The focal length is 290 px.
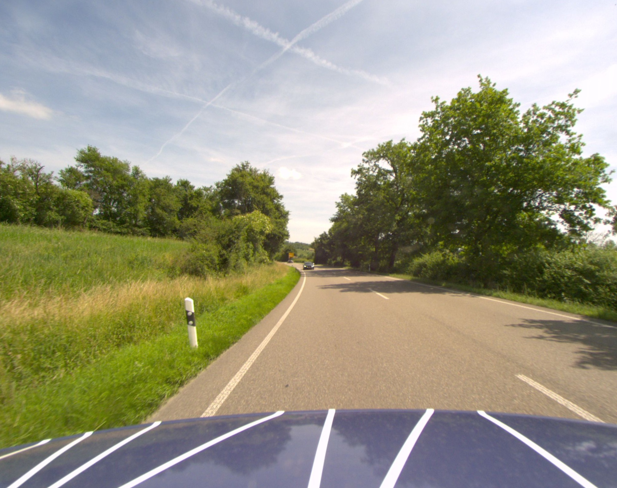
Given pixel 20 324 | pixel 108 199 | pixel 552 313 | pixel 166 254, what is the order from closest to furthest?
pixel 20 324 → pixel 552 313 → pixel 166 254 → pixel 108 199

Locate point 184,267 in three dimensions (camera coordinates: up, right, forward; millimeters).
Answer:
(-1309, -6682, 16501)

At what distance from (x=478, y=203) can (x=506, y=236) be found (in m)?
2.29

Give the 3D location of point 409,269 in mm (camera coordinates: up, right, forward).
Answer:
(-2418, 9658, 26636)

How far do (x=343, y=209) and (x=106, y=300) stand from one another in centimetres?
3787

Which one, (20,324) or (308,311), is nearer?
(20,324)

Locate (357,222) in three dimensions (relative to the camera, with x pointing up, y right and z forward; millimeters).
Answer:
(2361, 5669, 32825)

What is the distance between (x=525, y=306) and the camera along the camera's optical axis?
893 centimetres

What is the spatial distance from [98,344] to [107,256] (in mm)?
8708

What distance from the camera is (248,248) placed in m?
27.2

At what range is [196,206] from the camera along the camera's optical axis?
1987 inches

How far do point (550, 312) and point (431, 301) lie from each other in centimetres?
373

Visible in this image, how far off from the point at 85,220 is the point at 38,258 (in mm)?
28546

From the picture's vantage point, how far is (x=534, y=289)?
11800 millimetres

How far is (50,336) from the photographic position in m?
5.07

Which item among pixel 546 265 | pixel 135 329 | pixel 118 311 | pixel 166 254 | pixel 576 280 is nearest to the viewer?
pixel 135 329

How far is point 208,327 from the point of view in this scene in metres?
7.14

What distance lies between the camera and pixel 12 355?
4076 mm

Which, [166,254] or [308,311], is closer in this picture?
[308,311]

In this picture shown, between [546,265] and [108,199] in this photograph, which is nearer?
[546,265]

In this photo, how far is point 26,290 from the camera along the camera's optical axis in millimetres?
7793

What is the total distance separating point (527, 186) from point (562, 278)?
5.12 meters

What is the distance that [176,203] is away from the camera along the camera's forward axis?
47748 mm
